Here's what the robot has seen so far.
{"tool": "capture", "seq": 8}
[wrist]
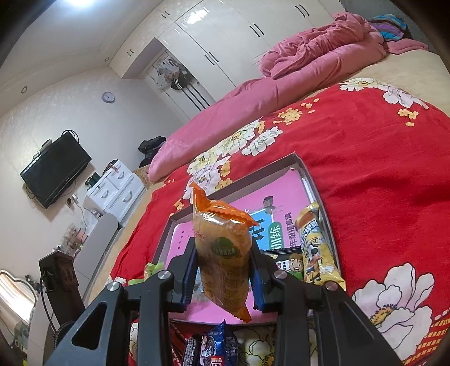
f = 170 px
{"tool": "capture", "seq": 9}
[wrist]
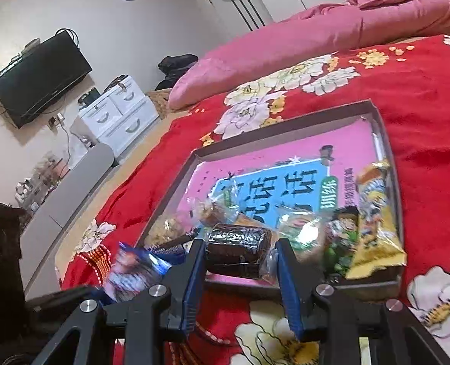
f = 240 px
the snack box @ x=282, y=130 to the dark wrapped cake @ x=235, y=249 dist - 25.4 centimeters
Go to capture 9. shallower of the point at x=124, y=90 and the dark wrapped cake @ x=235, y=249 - The dark wrapped cake @ x=235, y=249
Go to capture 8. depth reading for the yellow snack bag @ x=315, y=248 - 12.9 centimeters
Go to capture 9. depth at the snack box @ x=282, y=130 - 32.4 centimeters
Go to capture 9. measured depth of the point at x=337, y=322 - 5.7 centimeters
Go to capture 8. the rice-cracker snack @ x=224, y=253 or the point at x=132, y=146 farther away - The point at x=132, y=146
